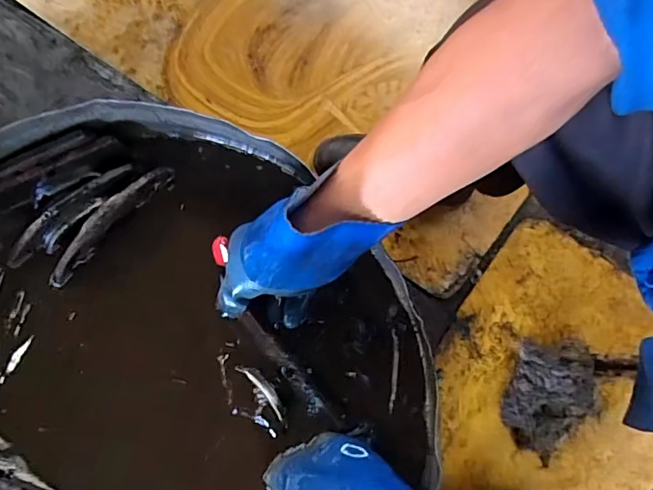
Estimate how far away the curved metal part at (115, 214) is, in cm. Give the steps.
Opposite edges: (49, 283), (170, 168)
True size ~ 17.2 cm
Size in the image = sqrt((170 - 49)**2 + (283 - 168)**2) = 167 px
Focal length ~ 500 px
Depth = focal length * true size / size in the image = 500 * 17.2 / 167 = 51.5 cm
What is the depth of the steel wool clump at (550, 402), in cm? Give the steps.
Opposite edges: (544, 343), (544, 466)
True size ~ 19.6 cm
Size in the image = 466 - 343 = 123 px
Depth = focal length * true size / size in the image = 500 * 19.6 / 123 = 79.7 cm
